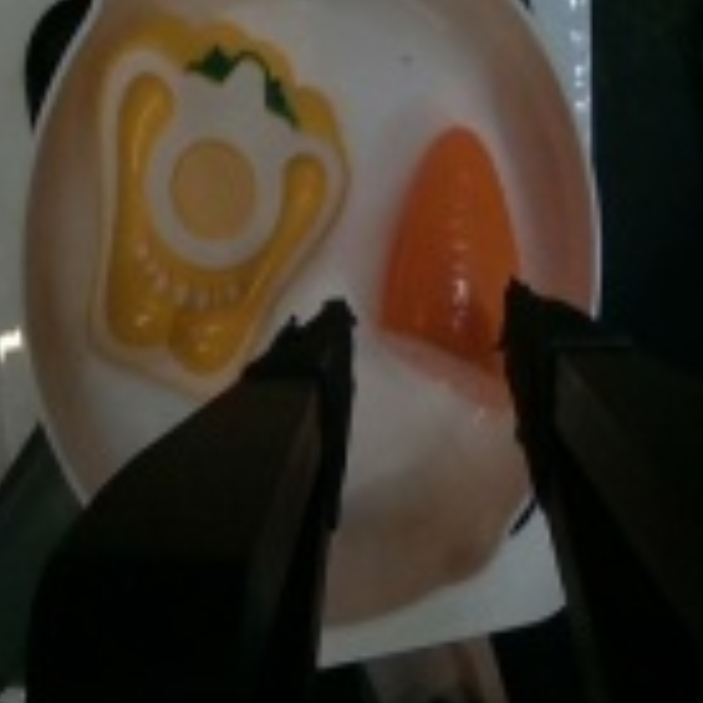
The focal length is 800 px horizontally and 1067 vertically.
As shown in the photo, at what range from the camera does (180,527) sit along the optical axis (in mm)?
83

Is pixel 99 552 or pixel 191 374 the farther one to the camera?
pixel 191 374

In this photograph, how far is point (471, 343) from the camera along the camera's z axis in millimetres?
169

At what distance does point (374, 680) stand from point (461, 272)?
0.383 feet

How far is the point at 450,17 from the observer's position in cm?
16.1

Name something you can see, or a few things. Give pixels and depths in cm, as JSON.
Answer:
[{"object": "fried-egg toy", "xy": [191, 196], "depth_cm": 16.6}]

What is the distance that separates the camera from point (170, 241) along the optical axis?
16.8 cm

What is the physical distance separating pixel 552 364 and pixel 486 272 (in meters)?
0.053

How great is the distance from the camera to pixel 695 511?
0.256 ft

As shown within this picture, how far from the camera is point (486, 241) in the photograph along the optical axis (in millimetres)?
169

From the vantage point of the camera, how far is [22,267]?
16.2 cm

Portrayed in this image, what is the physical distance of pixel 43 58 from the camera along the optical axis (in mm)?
178

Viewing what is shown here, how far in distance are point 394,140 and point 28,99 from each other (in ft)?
0.270

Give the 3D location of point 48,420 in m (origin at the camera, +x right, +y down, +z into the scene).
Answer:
(-0.062, 0.010, 0.168)

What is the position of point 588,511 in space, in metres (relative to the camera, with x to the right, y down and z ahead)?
(0.035, 0.018, 0.119)

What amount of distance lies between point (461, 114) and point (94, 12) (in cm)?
7.7

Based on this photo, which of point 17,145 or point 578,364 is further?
point 17,145
